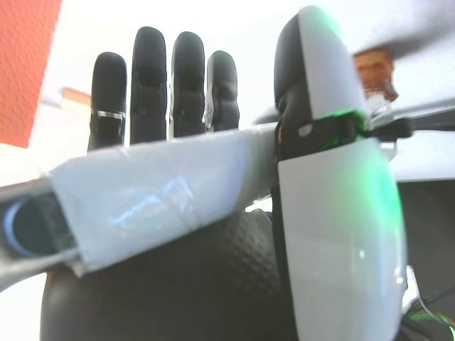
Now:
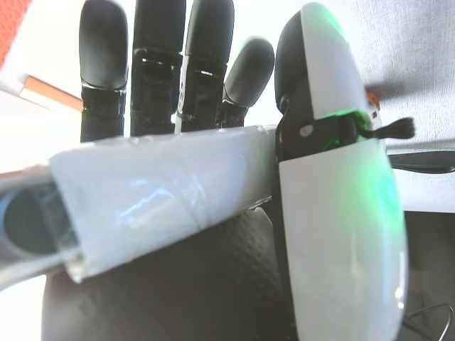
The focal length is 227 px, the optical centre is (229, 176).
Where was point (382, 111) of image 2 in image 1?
[397, 70]
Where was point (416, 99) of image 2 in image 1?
[434, 52]
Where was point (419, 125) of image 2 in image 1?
[441, 82]
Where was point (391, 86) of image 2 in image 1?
[403, 42]
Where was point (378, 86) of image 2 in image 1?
[389, 44]
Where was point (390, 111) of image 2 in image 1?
[408, 69]
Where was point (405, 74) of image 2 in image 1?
[417, 28]
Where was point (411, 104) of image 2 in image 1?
[429, 58]
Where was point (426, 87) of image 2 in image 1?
[443, 38]
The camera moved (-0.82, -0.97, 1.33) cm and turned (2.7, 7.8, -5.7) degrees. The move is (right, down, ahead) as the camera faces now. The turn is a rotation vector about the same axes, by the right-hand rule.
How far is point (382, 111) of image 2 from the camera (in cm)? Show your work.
Same point in image 1: (397, 70)
Lens distortion: too large to triangulate
Estimated depth ~ 19.0 cm
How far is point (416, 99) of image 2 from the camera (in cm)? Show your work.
Same point in image 1: (434, 52)
Lens distortion: too large to triangulate
Estimated depth ~ 16.9 cm
